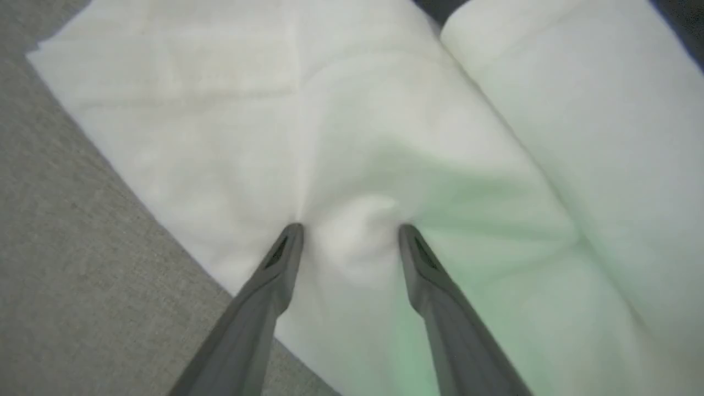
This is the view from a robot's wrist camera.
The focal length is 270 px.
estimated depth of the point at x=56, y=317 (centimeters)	9.6
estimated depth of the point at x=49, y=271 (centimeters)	9.5
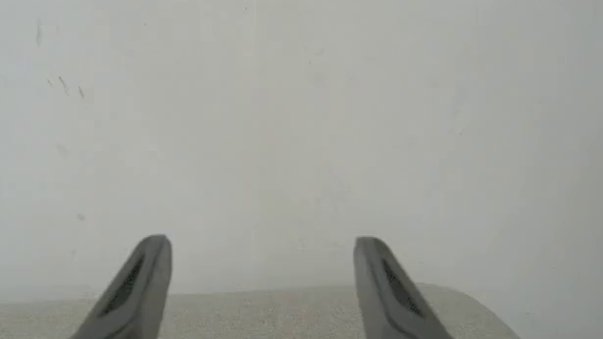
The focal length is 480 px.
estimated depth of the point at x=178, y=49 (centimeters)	50.3
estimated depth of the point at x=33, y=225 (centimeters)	56.0
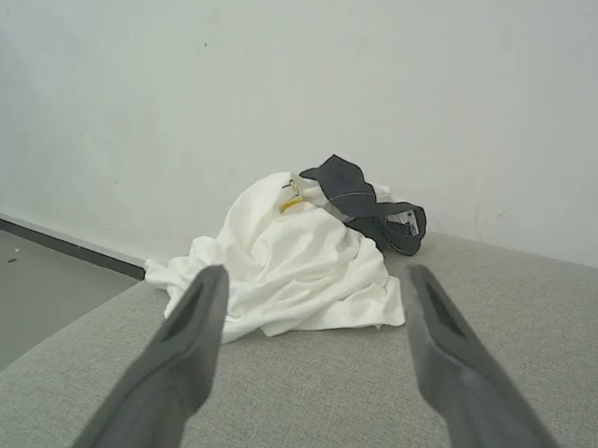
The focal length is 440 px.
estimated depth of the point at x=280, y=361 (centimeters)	33.5
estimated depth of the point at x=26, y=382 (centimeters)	35.2
